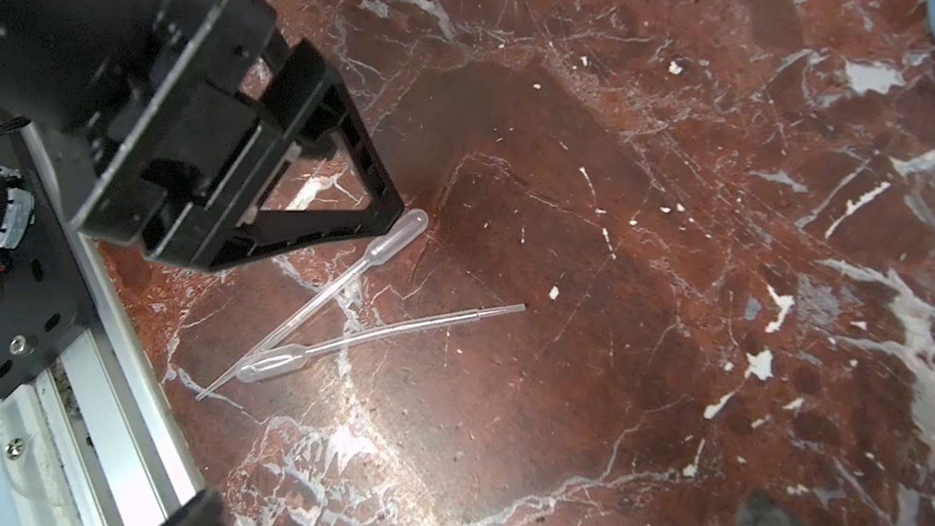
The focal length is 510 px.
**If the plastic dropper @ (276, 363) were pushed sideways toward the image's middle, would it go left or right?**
right

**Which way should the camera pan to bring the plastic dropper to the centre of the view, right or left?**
left

